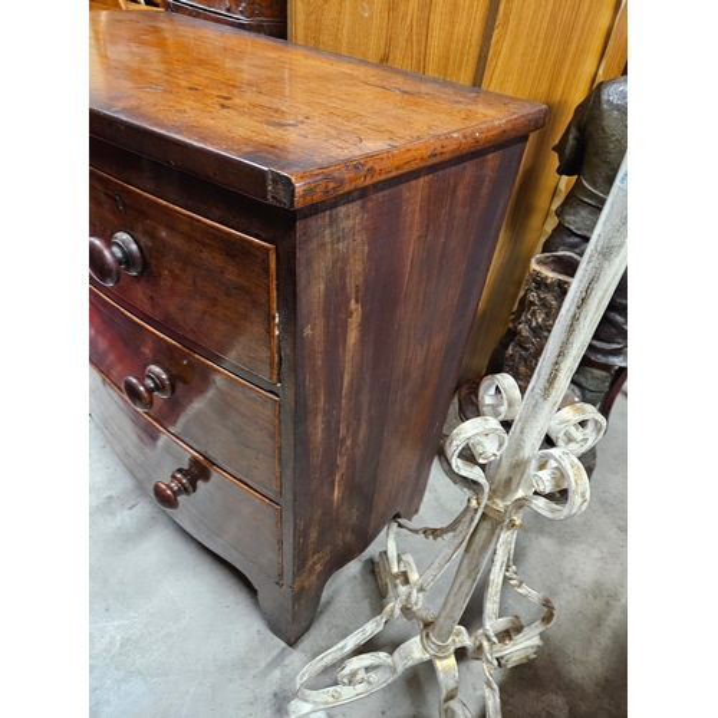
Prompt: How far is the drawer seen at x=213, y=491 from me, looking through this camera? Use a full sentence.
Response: Judging by eye, the drawer seen at x=213, y=491 is 117.8 centimetres from the camera.

